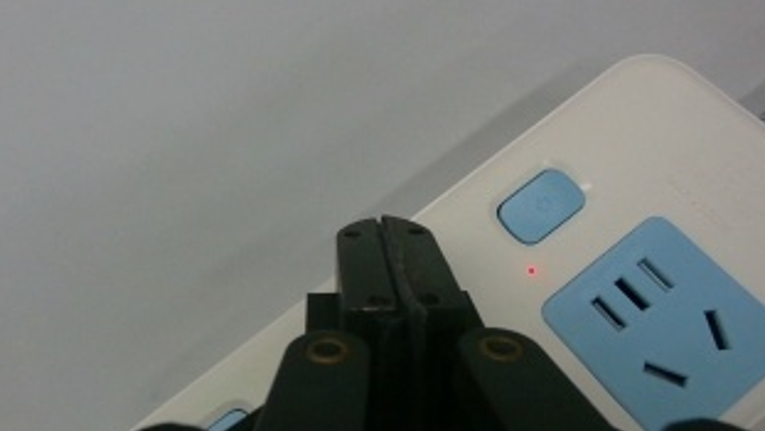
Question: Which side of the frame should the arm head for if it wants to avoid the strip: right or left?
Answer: Left.

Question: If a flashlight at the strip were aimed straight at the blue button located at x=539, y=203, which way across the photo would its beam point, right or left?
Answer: Left.

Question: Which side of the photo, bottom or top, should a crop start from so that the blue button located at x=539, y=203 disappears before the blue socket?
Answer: Top.

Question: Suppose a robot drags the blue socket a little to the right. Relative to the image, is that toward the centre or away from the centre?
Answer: Away from the centre.

